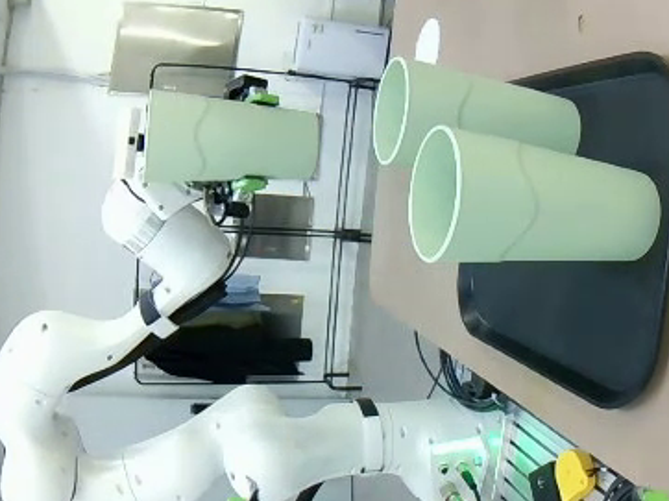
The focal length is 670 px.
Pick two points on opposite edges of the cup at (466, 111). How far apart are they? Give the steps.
True span ≈ 16.8 cm
Endpoints: (376, 111), (577, 111)
Span in the image = 577 − 376 = 201 px
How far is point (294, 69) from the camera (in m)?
3.94
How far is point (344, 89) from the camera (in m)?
4.17
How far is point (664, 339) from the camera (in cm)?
44.2
